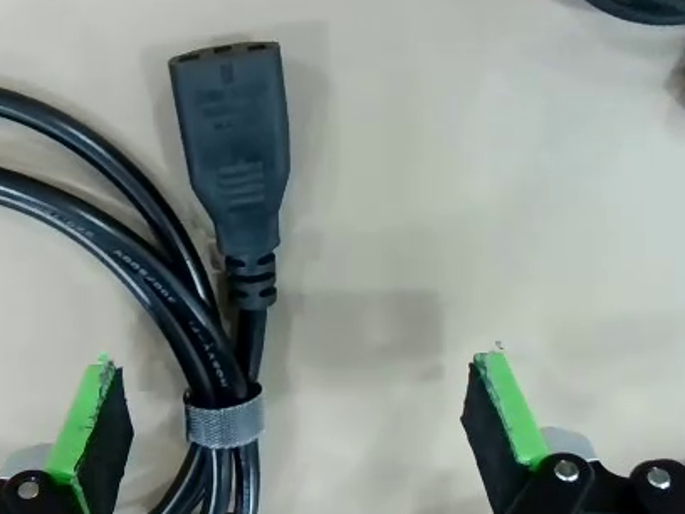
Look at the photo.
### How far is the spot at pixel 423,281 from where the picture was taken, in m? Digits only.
0.156

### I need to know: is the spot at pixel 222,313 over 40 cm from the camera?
no

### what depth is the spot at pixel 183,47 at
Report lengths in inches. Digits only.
5.0

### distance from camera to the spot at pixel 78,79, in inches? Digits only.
4.9

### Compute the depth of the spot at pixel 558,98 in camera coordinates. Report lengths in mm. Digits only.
144

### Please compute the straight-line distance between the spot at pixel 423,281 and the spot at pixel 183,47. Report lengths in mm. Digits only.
82

